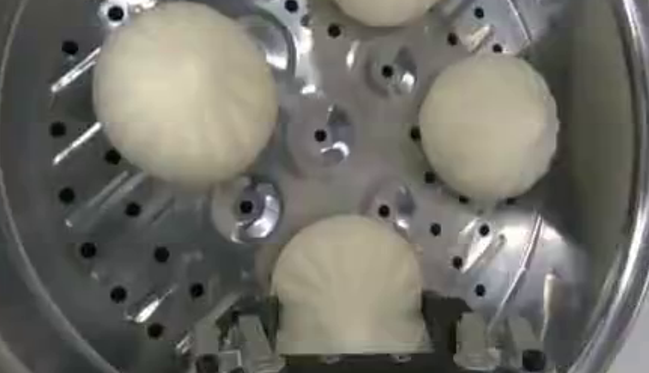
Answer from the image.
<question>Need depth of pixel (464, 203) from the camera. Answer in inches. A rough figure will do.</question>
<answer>10 inches</answer>
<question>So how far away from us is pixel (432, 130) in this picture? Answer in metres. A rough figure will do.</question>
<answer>0.25 metres</answer>
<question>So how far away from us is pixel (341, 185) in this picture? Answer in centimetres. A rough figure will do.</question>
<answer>25 centimetres</answer>
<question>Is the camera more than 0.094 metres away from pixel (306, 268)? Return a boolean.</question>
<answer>true</answer>
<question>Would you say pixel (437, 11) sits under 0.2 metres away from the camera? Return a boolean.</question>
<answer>false</answer>
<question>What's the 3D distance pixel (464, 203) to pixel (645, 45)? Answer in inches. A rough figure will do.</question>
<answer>4 inches</answer>
